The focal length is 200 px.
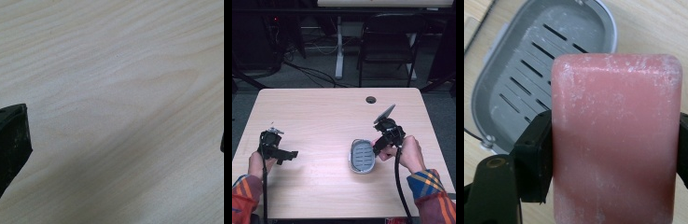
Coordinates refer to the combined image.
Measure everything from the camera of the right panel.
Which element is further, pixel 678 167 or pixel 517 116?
pixel 517 116

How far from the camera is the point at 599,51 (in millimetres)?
139

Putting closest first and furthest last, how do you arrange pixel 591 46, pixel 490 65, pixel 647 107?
pixel 647 107 → pixel 591 46 → pixel 490 65

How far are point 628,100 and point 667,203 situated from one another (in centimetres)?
4.4

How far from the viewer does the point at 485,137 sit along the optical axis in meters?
0.15

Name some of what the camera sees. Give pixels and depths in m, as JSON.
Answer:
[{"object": "dish", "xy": [538, 70], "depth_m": 0.160}, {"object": "pink soap bar", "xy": [616, 140], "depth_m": 0.076}]

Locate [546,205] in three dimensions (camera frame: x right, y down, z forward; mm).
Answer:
(-29, 93, 204)

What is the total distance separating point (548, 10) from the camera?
156mm

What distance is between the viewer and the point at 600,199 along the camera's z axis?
8.0 centimetres

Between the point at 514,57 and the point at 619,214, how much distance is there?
0.14 metres

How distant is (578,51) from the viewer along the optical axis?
5.80 inches

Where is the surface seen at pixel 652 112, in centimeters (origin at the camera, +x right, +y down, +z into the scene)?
(2.8, 0.0, 7.2)

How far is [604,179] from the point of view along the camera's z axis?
7.9cm

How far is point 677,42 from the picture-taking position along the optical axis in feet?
0.55

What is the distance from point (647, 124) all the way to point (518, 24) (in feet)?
0.43

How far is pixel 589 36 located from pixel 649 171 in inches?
4.10

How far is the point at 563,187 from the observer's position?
0.08m

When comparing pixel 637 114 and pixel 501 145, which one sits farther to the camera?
pixel 501 145
